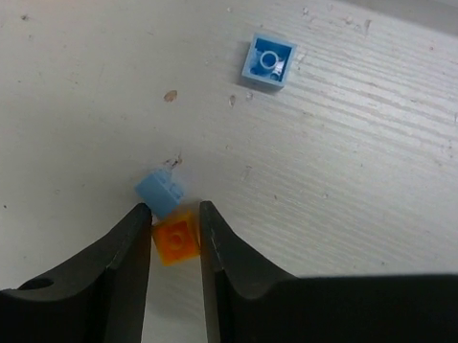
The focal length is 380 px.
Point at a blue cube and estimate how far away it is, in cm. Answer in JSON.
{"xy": [159, 191], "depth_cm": 13.9}
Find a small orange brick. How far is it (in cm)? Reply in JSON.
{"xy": [175, 238], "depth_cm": 14.6}
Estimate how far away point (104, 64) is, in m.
0.154
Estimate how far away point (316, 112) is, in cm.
14.5
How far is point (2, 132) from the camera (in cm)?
16.1
